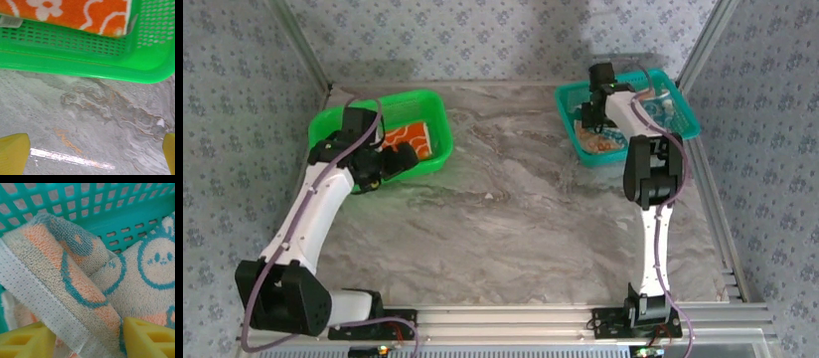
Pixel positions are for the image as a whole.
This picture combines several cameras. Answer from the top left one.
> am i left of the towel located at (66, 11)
No
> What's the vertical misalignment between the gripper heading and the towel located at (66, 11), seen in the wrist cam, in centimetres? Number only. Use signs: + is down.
-8.3
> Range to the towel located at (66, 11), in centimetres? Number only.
20.8
